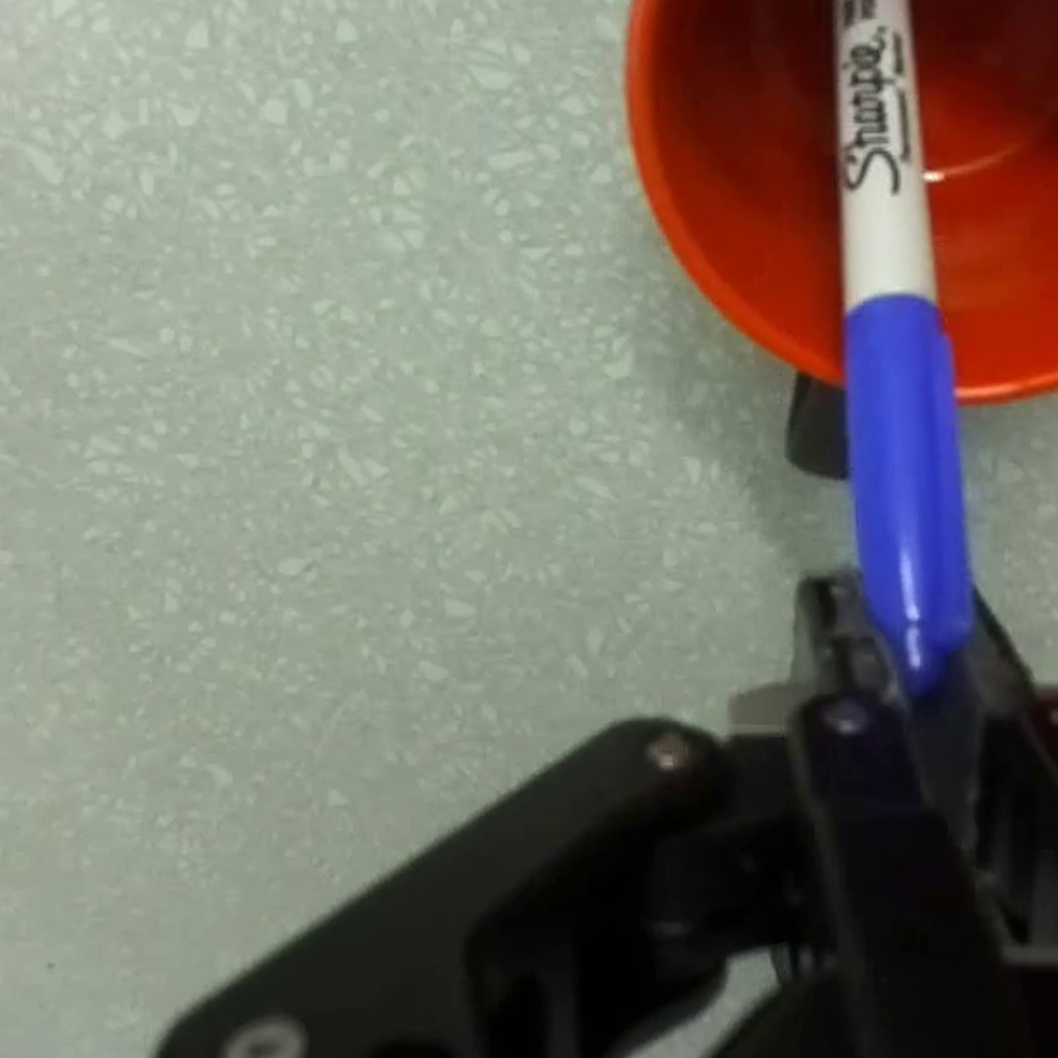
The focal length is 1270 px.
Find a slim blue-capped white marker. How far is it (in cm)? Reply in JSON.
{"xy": [900, 385], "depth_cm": 16.4}
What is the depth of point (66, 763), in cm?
35.8
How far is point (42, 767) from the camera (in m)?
0.36
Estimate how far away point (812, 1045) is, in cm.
8.7
